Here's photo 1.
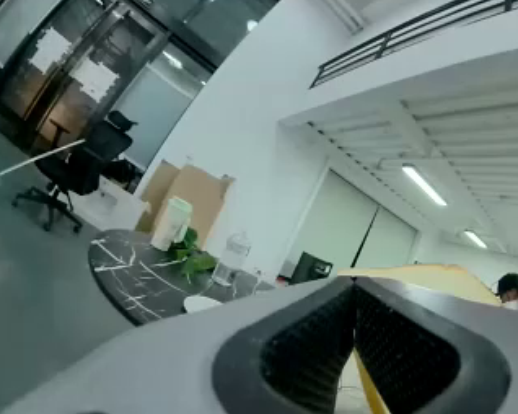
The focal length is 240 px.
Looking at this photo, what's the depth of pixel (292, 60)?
Approximately 365 cm
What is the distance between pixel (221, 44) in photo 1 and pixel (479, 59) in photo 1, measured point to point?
Approximately 371 cm
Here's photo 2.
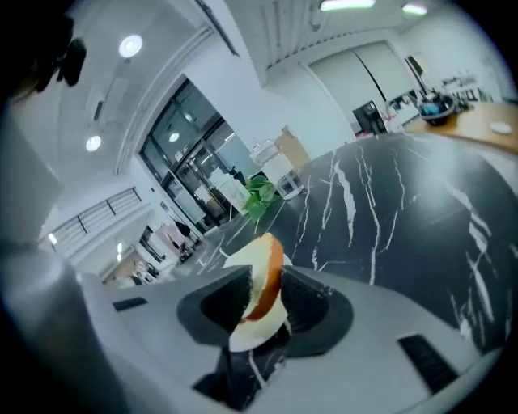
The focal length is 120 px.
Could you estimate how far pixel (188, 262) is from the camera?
Approximately 293 cm
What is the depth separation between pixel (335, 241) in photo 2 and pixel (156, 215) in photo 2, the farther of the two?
Approximately 383 cm
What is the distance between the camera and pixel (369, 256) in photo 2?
Approximately 9 cm
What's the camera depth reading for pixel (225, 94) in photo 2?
Approximately 233 cm
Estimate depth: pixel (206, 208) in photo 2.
Approximately 397 cm
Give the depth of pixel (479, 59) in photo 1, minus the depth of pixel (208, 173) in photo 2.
-264 cm
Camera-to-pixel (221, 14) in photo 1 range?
Approximately 345 cm
